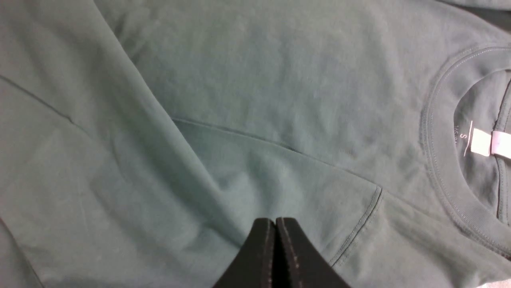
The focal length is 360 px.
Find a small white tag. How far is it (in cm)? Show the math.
Pixel: (481, 138)
Opposite edges: (479, 153), (483, 131)
Span in the image = √((483 - 479)² + (153 - 131)²) = 22 px
Actual span ≈ 2.0 cm
Distance from the camera = focal length × actual span / span in the image = 360 × 2.0 / 22 = 32.7 cm
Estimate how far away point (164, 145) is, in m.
0.265
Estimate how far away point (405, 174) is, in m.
0.295
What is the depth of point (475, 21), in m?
0.330
